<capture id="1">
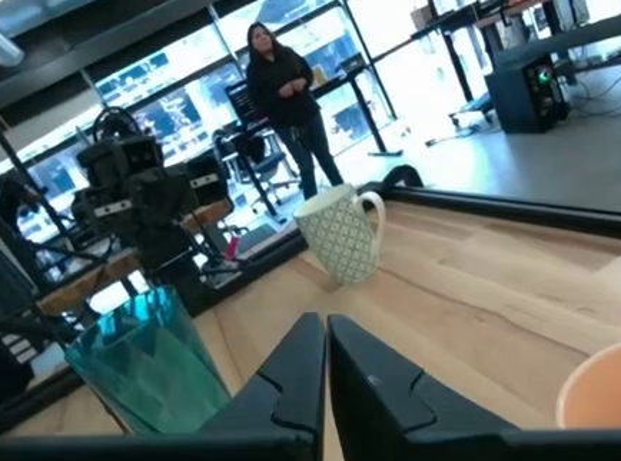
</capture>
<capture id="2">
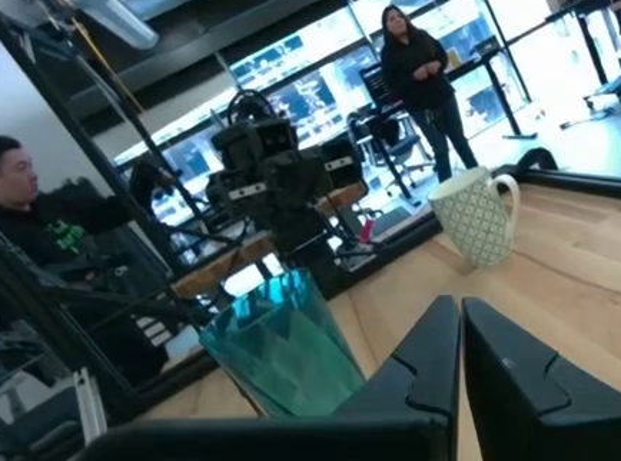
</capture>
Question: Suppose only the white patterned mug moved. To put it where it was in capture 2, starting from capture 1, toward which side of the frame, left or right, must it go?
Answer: right

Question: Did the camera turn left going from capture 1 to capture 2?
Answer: yes

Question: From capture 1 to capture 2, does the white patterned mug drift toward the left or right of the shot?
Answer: right

